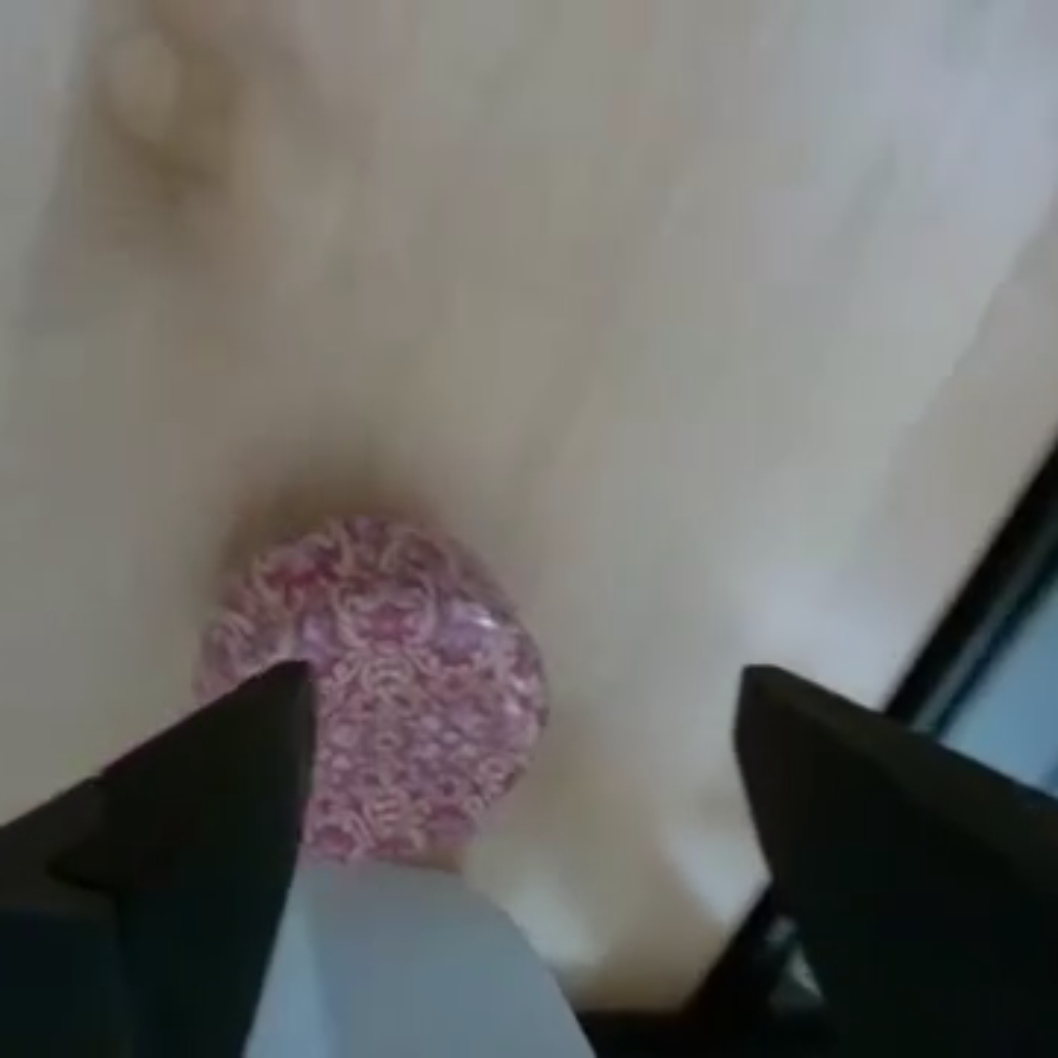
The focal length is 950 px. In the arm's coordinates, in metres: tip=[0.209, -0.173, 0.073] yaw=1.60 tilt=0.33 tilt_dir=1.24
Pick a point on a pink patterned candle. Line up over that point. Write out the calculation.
Pink patterned candle: at (380, 677)
Going straight down, the gripper lands at: (355, 453)
Offset right in the picture ~ -0.005 m (as if seen from straight overhead; perspective puts the point's pixel right of the landing spot)
Offset up in the picture ~ -0.026 m
Picture right, in the arm's axes = (cos(yaw), sin(yaw)) = (cos(1.60), sin(1.60)) = (-0.029, 1.000)
Picture up, in the arm's axes = (-sin(yaw), cos(yaw)) = (-1.000, -0.029)
Move = offset right * picture right + offset up * picture up = -0.005 * (-0.029, 1.000) + (-0.026) * (-1.000, -0.029) = (0.026, -0.004) m
Target = tip + move = (0.209, -0.173) + (0.026, -0.004) = (0.235, -0.177) m
Distance to move = sqrt(0.026**2 + (-0.004)**2) = 0.026 m
Lined up to begin with (within 0.02 m)? 0.026 >= 0.02, so no
